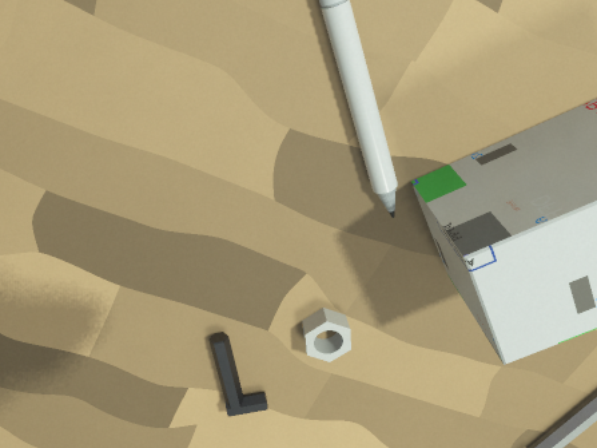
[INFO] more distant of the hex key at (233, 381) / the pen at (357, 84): the hex key
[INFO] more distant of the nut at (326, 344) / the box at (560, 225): the nut
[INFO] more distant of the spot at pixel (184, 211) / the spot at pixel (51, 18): the spot at pixel (184, 211)
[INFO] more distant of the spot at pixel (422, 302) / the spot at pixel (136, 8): the spot at pixel (422, 302)
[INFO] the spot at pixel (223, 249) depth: 25.4 cm
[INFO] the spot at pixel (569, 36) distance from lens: 23.1 cm
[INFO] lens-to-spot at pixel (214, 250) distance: 25.4 cm
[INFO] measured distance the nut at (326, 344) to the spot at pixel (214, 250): 6.8 cm
